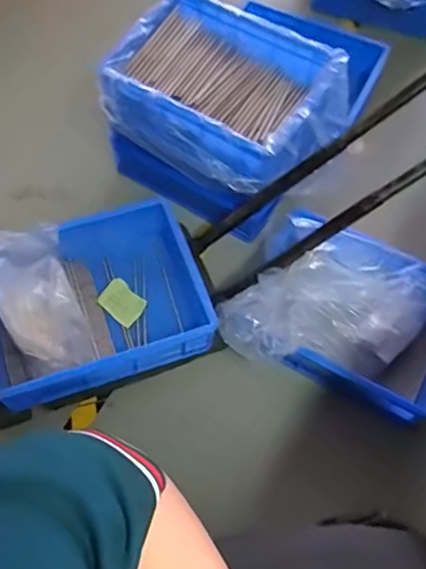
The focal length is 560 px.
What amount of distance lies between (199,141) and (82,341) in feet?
1.42

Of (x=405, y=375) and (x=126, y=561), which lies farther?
(x=405, y=375)

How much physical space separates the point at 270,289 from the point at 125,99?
0.47 metres

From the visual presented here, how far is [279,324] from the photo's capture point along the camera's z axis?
1044 mm

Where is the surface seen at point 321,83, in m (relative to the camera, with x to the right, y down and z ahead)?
(0.197, -0.368, 1.057)

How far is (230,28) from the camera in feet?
3.88

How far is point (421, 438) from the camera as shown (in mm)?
987

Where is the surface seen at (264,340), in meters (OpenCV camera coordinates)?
(0.092, 0.104, 1.032)

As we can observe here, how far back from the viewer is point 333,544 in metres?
0.51

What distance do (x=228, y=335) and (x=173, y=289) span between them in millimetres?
137

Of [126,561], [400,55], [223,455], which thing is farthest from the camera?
[400,55]

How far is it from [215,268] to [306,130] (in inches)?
14.82

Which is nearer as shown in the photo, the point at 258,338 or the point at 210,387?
the point at 258,338

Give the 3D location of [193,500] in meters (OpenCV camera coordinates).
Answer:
(-0.038, 0.419, 1.078)

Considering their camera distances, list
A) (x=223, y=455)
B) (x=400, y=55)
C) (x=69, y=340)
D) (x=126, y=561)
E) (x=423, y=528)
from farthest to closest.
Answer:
(x=400, y=55)
(x=223, y=455)
(x=69, y=340)
(x=423, y=528)
(x=126, y=561)

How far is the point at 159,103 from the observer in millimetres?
1080

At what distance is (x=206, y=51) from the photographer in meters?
1.17

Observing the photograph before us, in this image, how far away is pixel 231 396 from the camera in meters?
1.14

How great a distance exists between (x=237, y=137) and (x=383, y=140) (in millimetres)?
568

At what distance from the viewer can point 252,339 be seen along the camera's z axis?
3.421ft

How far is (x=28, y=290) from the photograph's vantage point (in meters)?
0.96

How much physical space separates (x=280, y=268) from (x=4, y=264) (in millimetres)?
492

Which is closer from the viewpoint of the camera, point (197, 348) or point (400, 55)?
point (197, 348)
